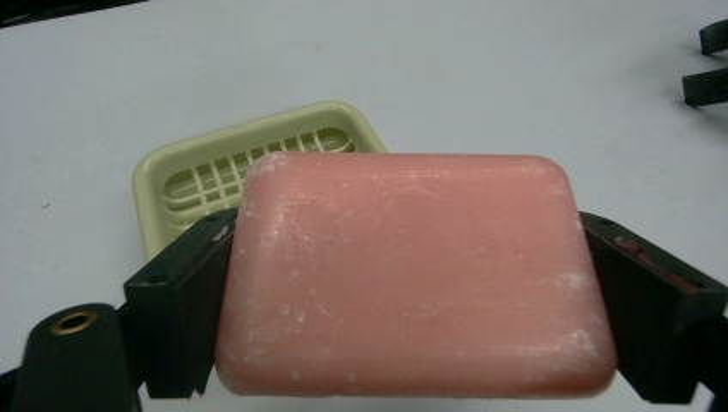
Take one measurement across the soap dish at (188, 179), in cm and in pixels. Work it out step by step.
Actual span ~ 12.0 cm
Edges: (138, 210), (357, 110)
Apparent span = sqrt((357 - 138)**2 + (210 - 110)**2) = 241 px
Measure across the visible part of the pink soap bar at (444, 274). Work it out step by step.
Actual span ~ 7.2 cm
Edges: (229, 274), (594, 274)
Apparent span = 594 - 229 = 365 px
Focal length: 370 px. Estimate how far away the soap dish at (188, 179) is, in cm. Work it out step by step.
Distance from the camera = focal length * actual span / apparent span = 370 * 12.0 / 241 = 18.4 cm
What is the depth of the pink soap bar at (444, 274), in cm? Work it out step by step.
Distance from the camera = focal length * actual span / apparent span = 370 * 7.2 / 365 = 7.3 cm
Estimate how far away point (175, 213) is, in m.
0.184
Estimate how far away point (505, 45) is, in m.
0.310
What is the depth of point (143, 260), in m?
0.188
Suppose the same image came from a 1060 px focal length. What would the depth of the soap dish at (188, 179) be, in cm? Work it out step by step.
Distance from the camera = focal length * actual span / apparent span = 1060 * 12.0 / 241 = 52.8 cm
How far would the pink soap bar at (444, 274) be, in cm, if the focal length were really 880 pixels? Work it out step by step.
Distance from the camera = focal length * actual span / apparent span = 880 * 7.2 / 365 = 17.4 cm
